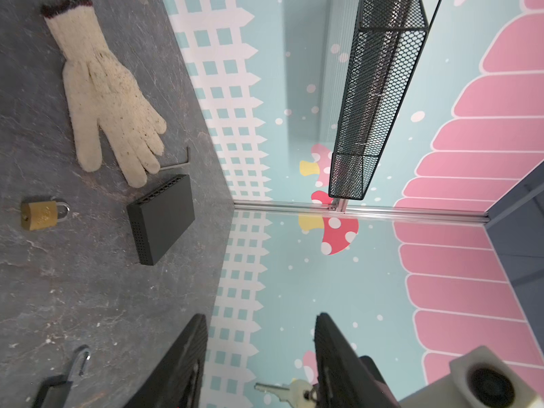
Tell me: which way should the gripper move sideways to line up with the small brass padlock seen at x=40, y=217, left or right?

left

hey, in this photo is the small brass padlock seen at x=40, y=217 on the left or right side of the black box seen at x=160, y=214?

left

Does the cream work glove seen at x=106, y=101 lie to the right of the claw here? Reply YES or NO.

NO

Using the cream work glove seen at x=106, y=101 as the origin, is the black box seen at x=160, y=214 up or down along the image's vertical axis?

down

